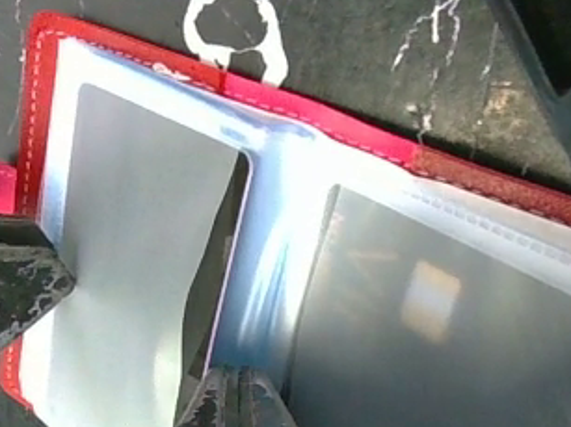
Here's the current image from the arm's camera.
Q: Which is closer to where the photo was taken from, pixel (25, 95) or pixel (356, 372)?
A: pixel (356, 372)
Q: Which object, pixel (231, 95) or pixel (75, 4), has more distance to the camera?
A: pixel (75, 4)
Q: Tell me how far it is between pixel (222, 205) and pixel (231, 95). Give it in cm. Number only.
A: 2.3
